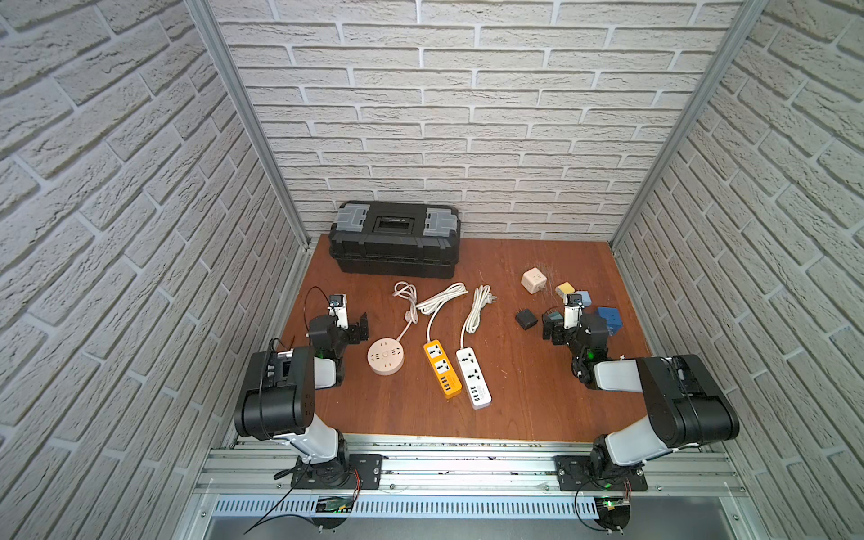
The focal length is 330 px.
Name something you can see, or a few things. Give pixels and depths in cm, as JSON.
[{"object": "black plastic toolbox", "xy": [391, 240], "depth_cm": 100.0}]
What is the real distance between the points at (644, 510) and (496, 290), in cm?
65.6
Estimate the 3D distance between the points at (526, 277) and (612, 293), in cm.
29.9
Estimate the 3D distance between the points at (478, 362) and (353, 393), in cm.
35.1
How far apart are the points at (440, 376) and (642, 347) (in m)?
0.610
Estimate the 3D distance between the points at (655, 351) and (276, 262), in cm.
124.4
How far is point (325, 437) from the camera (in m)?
0.618
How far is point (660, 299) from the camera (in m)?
1.018
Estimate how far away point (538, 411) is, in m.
0.857
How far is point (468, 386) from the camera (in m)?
0.861
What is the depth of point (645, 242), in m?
1.099
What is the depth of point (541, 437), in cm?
81.0
